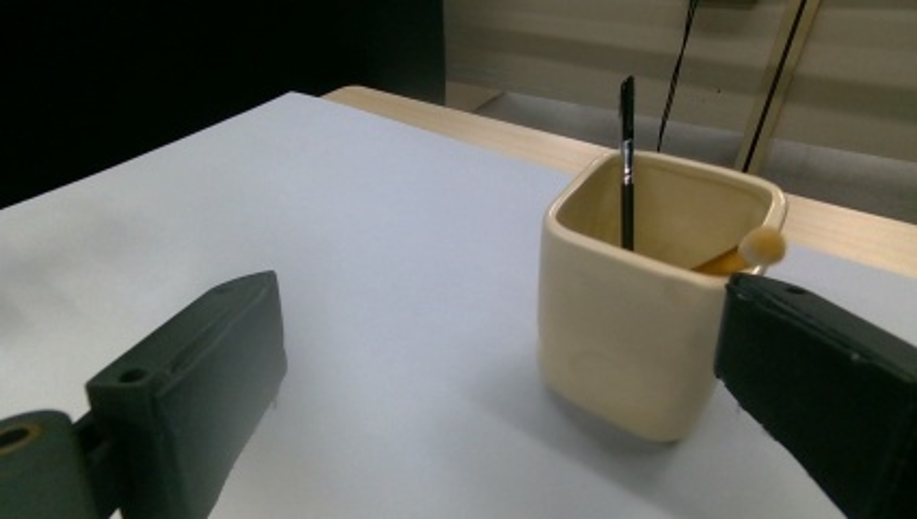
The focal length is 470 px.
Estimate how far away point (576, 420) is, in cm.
24.3
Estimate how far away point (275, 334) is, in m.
0.089
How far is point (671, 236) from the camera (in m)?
0.242
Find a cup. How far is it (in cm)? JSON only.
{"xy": [628, 308], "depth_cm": 18.1}
